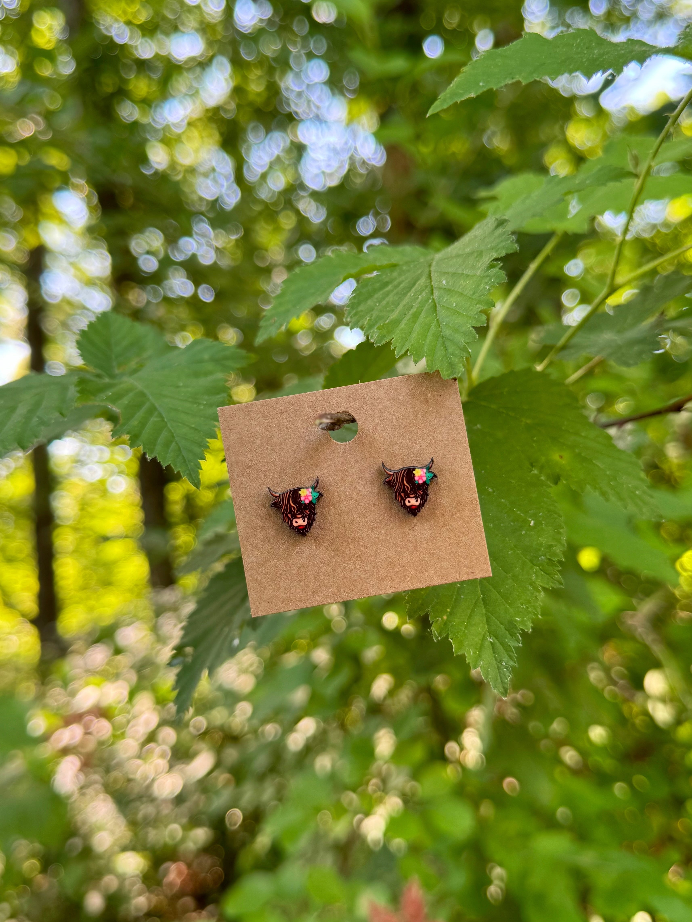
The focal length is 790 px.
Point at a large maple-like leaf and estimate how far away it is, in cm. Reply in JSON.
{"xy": [542, 62], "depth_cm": 17.3}
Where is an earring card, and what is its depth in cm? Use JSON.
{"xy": [353, 493], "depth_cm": 16.8}
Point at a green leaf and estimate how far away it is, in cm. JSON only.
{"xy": [508, 550], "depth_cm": 17.6}
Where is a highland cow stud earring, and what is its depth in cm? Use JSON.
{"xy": [410, 486], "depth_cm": 16.5}
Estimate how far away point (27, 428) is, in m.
0.175
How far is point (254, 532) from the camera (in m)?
0.167
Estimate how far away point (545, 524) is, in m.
0.176
